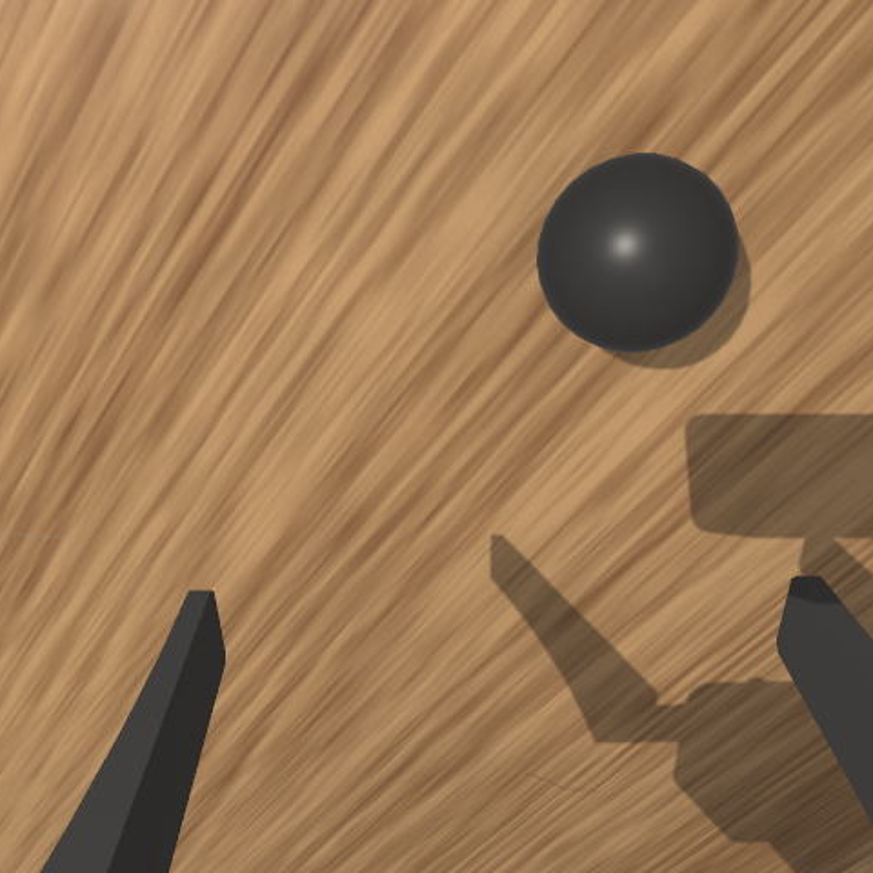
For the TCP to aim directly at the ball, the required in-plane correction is 29 mm to the right and 33 mm up.
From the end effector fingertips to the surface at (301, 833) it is 218 mm.
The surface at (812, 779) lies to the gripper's right.
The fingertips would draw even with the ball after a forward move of 60 mm.
